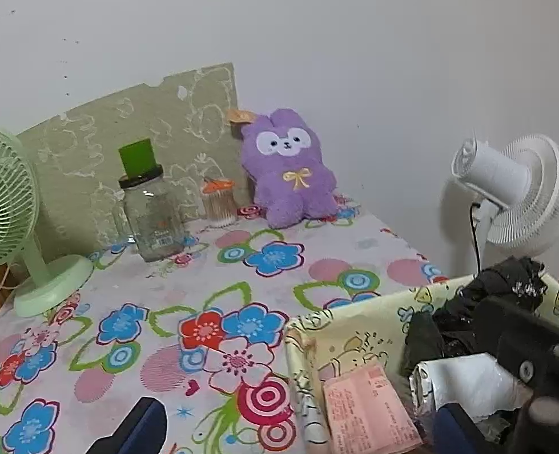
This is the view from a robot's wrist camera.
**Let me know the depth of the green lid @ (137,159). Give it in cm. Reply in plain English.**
Somewhere near 49.7 cm.

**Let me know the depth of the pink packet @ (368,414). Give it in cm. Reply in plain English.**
Somewhere near 15.1 cm.

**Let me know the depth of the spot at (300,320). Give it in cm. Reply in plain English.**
Somewhere near 19.9 cm.

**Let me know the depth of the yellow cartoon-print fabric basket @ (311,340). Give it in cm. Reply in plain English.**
Somewhere near 19.5 cm.

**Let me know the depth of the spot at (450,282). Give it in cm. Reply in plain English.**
Somewhere near 21.0 cm.

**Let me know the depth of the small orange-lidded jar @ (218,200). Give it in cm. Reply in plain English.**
Somewhere near 60.0 cm.

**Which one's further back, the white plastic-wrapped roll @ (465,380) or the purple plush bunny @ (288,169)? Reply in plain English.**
The purple plush bunny is further.

